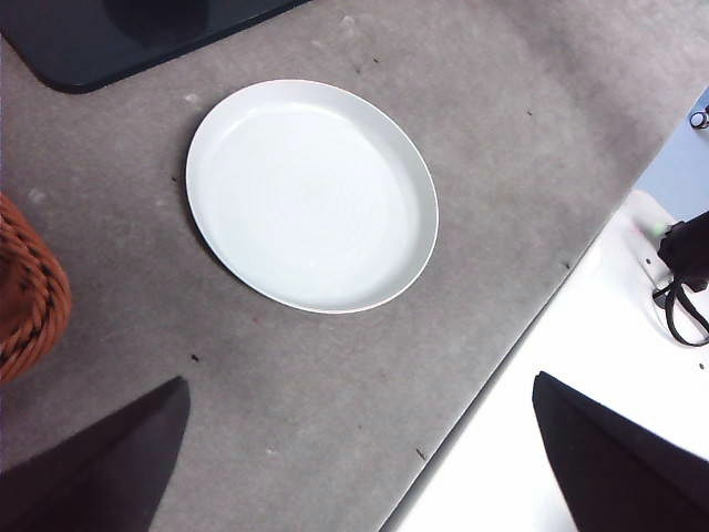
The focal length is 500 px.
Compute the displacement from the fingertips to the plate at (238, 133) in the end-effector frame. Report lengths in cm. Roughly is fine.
left 9, up 3, forward 27
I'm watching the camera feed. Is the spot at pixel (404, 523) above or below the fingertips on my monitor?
below
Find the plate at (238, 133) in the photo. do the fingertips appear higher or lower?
lower
